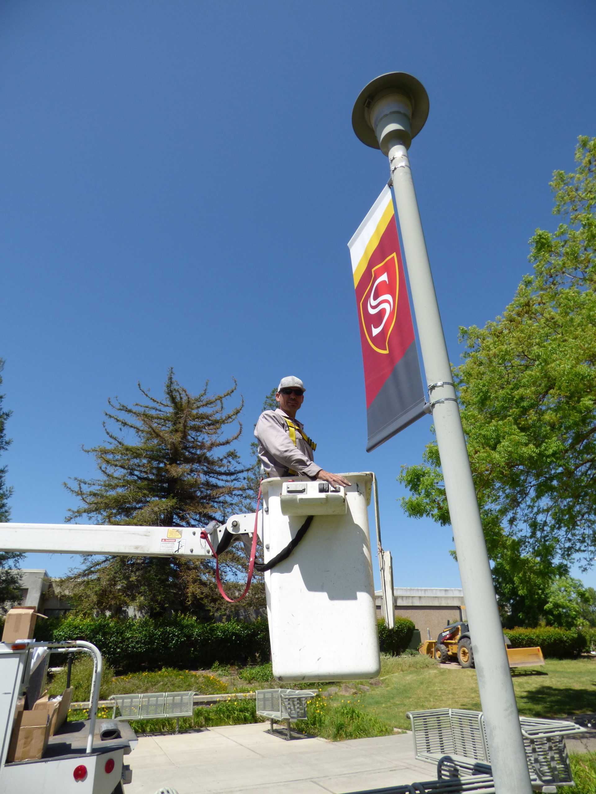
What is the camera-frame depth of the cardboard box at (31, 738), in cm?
323.2
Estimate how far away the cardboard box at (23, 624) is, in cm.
358.6
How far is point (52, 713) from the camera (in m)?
3.451
